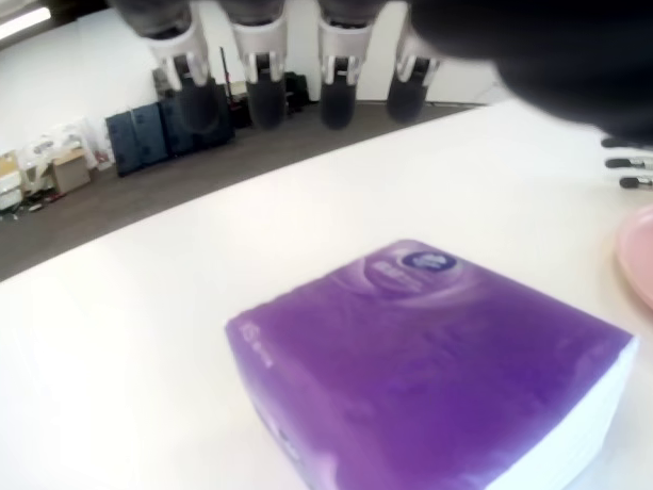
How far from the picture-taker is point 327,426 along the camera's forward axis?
11.1cm

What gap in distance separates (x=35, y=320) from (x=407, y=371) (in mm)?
399

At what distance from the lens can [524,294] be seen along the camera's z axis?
0.141 m

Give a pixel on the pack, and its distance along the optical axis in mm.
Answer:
[437,359], 123 mm

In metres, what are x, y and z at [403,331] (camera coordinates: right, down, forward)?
(0.024, 0.027, 0.138)

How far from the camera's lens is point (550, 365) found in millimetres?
109

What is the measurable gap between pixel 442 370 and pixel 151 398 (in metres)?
0.186

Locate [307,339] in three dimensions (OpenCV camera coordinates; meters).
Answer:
(-0.006, 0.031, 0.146)

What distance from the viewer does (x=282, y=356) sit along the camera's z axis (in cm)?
14.2

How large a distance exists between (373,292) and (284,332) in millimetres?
36

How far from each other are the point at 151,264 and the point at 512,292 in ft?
1.234

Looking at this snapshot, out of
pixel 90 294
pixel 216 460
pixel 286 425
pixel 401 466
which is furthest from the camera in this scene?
pixel 90 294

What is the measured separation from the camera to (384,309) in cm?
15.2

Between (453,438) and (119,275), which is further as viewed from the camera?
(119,275)

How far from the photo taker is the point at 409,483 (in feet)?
0.290

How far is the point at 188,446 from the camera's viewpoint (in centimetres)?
19.4

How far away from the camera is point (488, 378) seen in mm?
111

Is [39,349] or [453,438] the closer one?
[453,438]
